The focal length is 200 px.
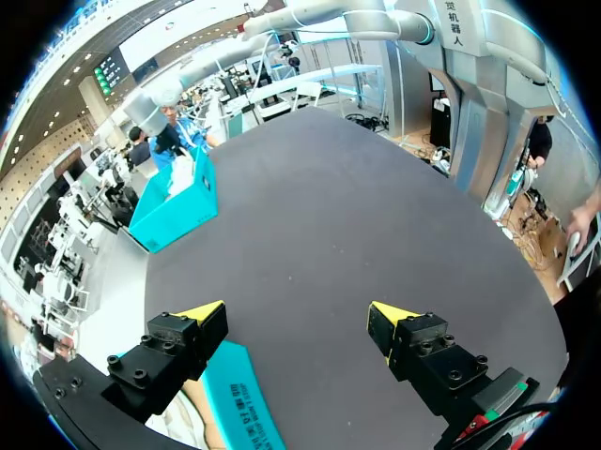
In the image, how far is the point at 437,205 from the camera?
0.400 metres

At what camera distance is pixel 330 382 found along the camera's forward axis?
25.2 cm

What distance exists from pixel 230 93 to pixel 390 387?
535.2cm

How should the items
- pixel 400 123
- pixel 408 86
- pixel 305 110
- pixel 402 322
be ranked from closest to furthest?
pixel 402 322 → pixel 305 110 → pixel 408 86 → pixel 400 123

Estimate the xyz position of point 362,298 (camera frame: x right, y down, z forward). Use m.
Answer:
(0.116, 0.125, 0.331)

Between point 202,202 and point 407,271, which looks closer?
point 407,271

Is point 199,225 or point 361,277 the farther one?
point 199,225

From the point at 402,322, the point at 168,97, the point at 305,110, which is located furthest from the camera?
the point at 305,110

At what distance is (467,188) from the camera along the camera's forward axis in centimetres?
60.9

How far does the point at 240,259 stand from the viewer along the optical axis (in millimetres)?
460

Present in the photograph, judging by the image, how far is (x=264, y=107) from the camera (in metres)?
2.967

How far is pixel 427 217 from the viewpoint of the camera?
1.283 feet

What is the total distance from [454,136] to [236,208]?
3.065ft

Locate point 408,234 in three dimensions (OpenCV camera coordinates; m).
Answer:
(0.236, 0.011, 0.380)

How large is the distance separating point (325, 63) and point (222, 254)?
5.230 metres

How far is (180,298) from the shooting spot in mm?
430

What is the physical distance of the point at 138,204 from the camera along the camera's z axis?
57.0cm

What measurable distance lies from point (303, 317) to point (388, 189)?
0.371 metres

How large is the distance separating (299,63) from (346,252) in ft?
17.699

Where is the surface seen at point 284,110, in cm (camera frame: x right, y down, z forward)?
(-23.2, -189.1, 273.0)

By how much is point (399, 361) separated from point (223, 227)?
1.820 ft

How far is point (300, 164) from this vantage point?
0.642 metres

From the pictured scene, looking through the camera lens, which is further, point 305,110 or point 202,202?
point 305,110
